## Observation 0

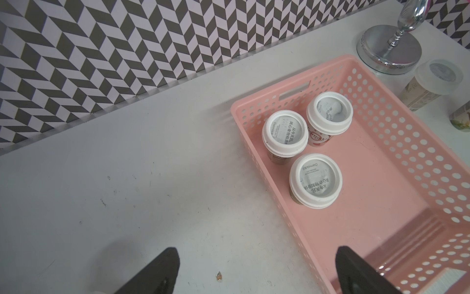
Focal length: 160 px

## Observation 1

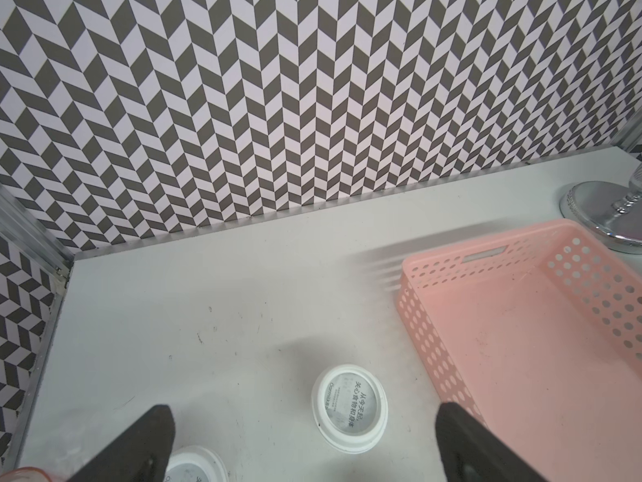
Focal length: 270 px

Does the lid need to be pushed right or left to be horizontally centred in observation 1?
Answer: Right.
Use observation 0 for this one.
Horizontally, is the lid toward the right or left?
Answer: Right.
